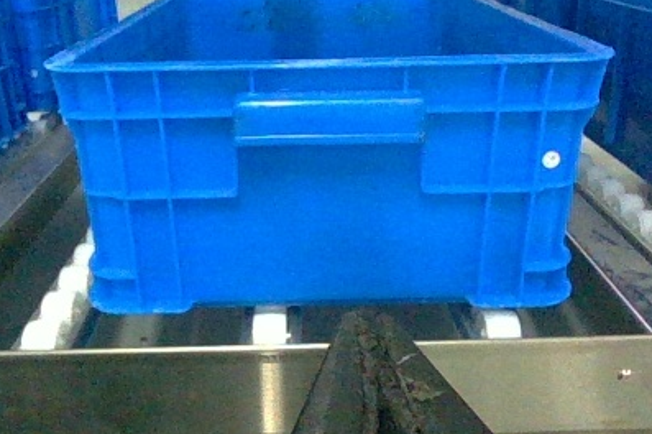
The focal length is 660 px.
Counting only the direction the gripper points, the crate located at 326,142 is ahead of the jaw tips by 251 mm.
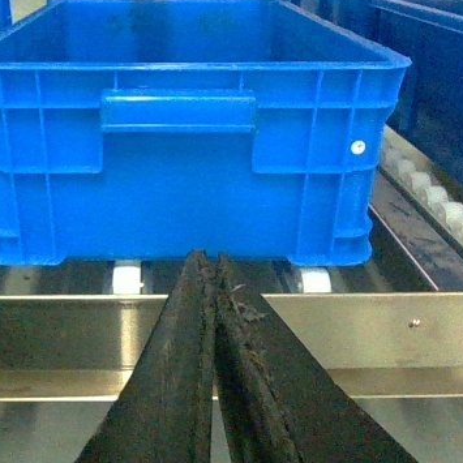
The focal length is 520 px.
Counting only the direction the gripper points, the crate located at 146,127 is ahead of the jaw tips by 236 mm.
